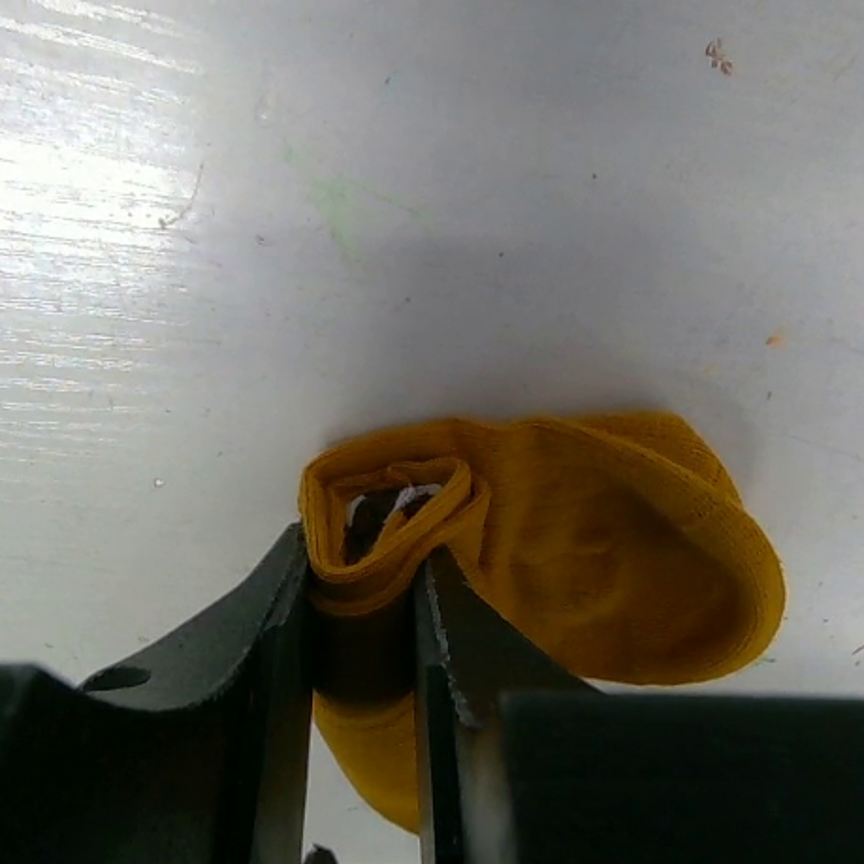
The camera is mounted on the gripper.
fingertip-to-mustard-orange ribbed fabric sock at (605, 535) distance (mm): 49
